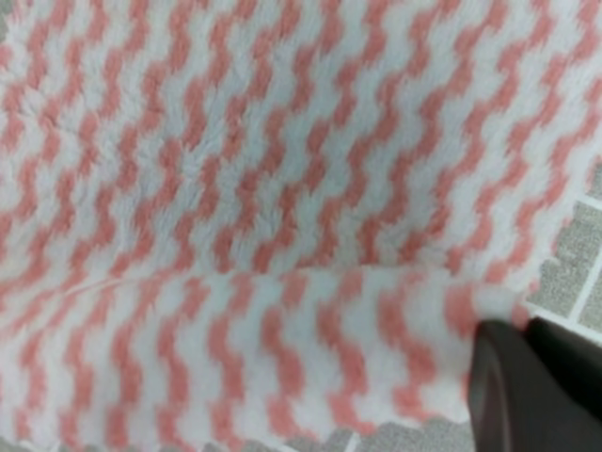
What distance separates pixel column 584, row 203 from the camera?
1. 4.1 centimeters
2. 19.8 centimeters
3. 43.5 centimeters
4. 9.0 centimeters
2. 19.8 centimeters
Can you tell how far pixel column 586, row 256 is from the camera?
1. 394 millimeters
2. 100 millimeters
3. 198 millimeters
3. 198 millimeters
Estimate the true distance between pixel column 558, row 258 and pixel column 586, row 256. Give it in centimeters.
0.9 centimeters.
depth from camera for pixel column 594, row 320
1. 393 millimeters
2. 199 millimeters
2. 199 millimeters
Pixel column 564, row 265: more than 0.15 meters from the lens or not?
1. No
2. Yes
2. Yes
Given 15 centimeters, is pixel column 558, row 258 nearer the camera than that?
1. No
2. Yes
1. No
